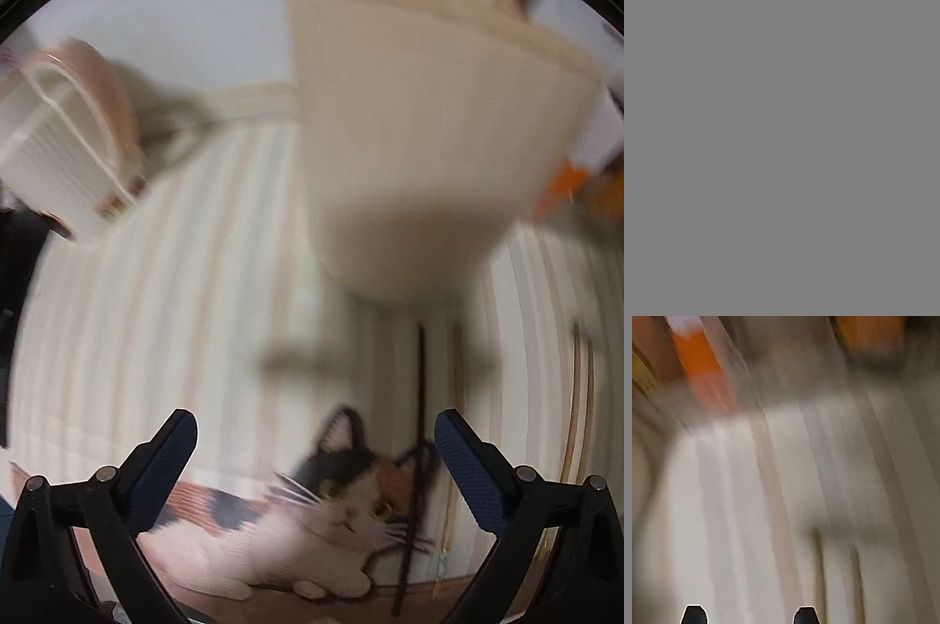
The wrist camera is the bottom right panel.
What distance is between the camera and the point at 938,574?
0.221m

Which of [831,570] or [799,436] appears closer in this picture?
[831,570]

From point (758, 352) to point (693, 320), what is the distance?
63mm

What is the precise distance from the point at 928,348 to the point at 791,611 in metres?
0.224

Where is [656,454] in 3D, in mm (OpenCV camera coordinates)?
(-108, -15, 290)

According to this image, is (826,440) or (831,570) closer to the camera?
(831,570)

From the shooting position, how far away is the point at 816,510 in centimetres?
25.2

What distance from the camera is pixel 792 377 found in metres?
0.265

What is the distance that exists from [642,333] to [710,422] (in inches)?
3.64

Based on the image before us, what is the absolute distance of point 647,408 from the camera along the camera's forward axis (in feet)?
0.859

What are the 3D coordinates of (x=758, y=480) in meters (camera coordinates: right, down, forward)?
(-0.020, 0.008, 0.268)

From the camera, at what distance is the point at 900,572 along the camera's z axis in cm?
22.5

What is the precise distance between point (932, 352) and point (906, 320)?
45mm

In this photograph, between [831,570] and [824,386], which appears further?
[824,386]

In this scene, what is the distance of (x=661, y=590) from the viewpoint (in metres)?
0.242

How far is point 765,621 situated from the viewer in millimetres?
224

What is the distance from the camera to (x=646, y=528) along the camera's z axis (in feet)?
0.865

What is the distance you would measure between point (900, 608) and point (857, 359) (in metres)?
0.181

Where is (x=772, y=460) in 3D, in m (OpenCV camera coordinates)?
(-0.010, -0.007, 0.274)

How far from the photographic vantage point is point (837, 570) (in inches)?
9.15

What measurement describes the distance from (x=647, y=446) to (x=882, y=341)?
20.6cm
